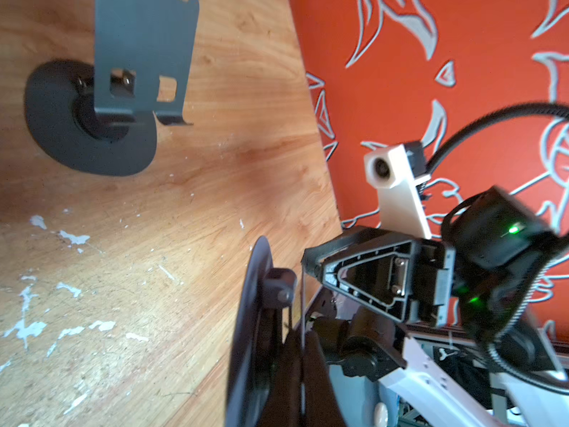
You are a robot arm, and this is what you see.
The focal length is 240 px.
Between the surface at (251, 300) and the surface at (224, 143), the one that comes first in depth is the surface at (251, 300).
From the lens, the surface at (73, 261) is about 18.3 cm away.
The distance from the camera to the surface at (54, 251) is 17.5 cm.
In camera coordinates, the surface at (79, 204) has a depth of 18.8 cm.
The distance from the camera to the surface at (419, 58) is 45.4 cm.
Measured in 3D, the distance from the surface at (27, 84) to the surface at (251, 300) is 20.7 cm.
